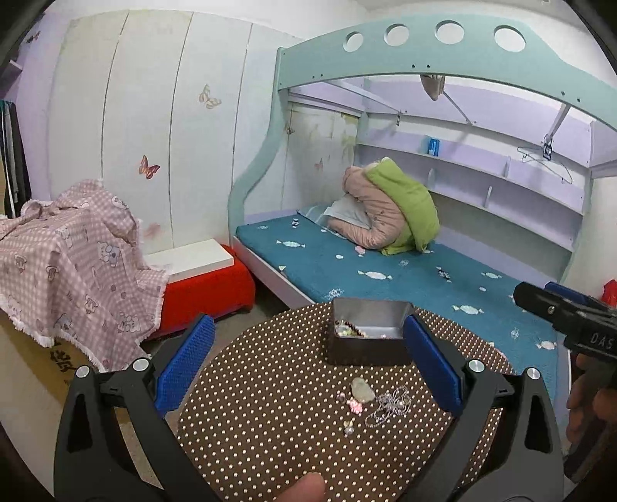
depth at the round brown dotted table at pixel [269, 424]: 23.5 cm.
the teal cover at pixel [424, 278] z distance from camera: 115.2 cm.
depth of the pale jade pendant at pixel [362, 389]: 28.8 cm.
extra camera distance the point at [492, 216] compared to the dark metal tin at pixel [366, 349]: 93.8 cm.
